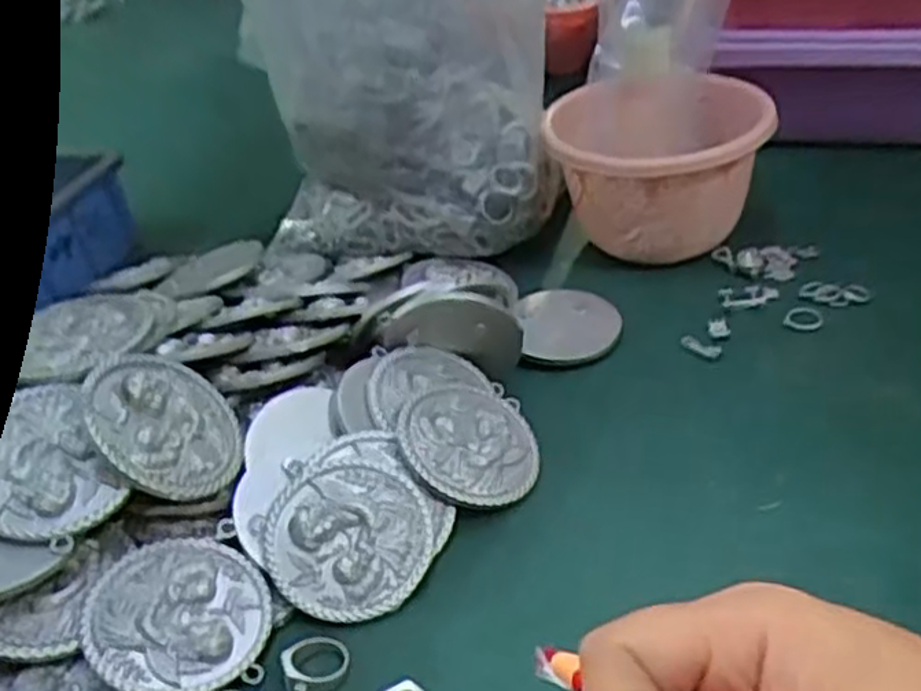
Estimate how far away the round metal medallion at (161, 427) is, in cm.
42.3
